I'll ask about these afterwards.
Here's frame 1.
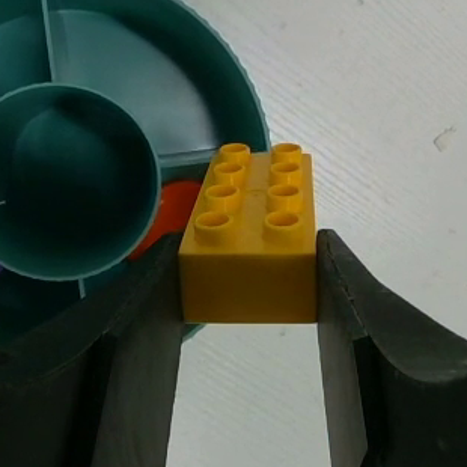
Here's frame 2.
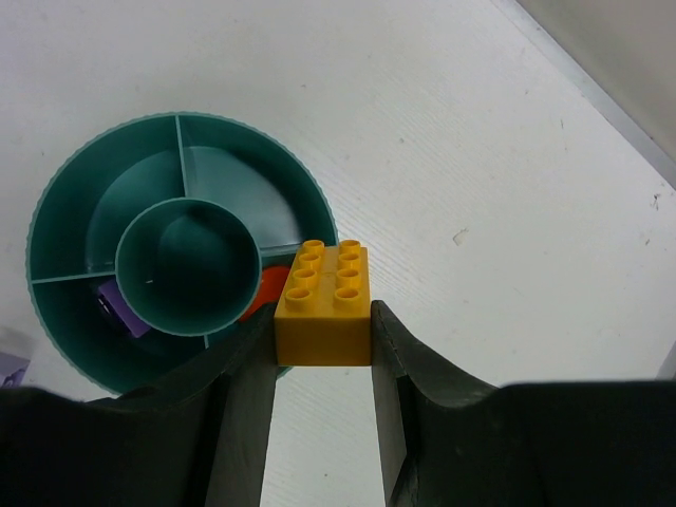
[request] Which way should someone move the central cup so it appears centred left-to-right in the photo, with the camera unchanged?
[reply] Right
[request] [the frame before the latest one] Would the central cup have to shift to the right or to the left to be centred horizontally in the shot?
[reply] Right
